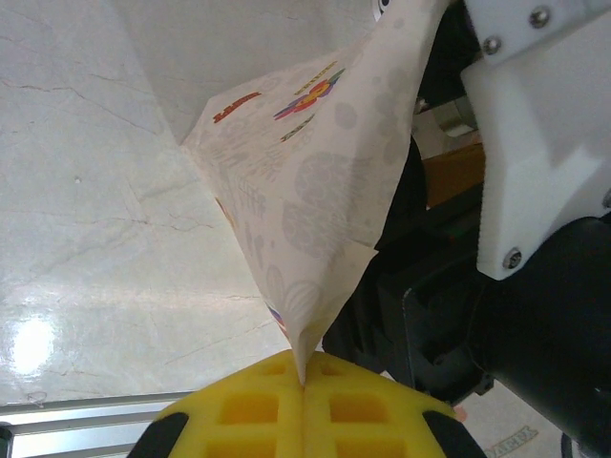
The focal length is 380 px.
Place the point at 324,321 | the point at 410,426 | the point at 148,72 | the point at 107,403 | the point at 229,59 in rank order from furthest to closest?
the point at 107,403 → the point at 229,59 → the point at 148,72 → the point at 324,321 → the point at 410,426

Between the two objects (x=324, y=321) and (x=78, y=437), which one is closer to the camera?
(x=324, y=321)

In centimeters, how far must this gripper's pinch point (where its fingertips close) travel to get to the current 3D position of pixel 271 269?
2.7

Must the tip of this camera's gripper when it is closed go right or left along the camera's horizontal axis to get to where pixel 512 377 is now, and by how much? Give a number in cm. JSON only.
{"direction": "right", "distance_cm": 5.8}

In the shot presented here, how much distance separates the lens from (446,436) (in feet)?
0.183

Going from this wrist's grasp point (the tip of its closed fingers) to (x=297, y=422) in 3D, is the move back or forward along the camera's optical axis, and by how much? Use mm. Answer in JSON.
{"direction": "back", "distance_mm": 32}

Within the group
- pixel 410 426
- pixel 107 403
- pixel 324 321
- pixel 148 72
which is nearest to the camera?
pixel 410 426

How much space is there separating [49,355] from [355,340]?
0.265 m

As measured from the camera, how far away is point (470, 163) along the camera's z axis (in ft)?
0.538

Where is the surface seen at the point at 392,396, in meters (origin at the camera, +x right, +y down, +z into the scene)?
(0.017, 0.030, 0.068)

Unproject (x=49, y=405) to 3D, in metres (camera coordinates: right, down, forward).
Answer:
(-0.195, 0.136, 0.289)

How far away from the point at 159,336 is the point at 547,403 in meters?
0.288

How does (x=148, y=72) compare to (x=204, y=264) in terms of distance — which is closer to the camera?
(x=148, y=72)

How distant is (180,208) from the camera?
29.7 cm

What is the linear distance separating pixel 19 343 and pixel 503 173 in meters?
0.326

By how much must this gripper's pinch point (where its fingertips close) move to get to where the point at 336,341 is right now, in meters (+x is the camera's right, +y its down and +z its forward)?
(0.012, 0.005, 0.042)

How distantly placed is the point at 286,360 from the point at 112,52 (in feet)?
0.848

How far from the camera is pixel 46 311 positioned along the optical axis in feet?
0.894

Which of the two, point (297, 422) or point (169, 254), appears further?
point (169, 254)

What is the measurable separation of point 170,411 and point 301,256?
0.135 ft

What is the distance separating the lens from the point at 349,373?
0.077 metres

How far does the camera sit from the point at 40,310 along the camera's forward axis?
0.271 m

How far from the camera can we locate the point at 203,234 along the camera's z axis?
310mm

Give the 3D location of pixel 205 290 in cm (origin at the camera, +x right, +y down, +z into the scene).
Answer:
(-8.1, 5.2, 32.2)

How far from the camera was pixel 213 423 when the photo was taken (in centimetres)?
6.2

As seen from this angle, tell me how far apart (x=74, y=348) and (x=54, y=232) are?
0.306 feet

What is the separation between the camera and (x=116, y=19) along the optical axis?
249mm
